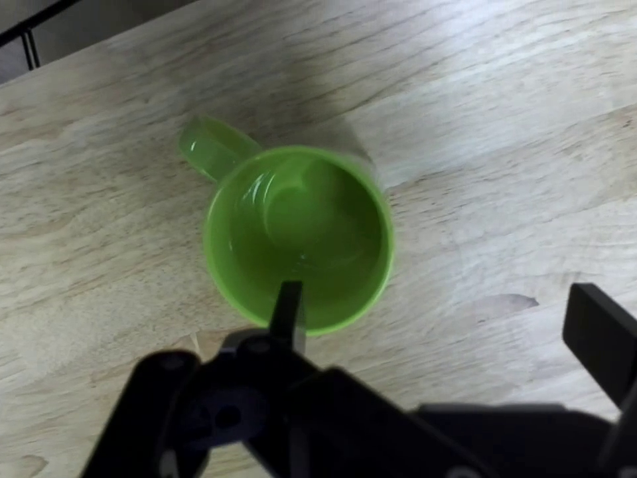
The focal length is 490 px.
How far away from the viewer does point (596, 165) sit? 0.281 m.
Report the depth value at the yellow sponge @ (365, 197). Not in this picture.
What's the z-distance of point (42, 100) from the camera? 0.312 m.
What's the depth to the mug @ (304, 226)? 0.303 m.
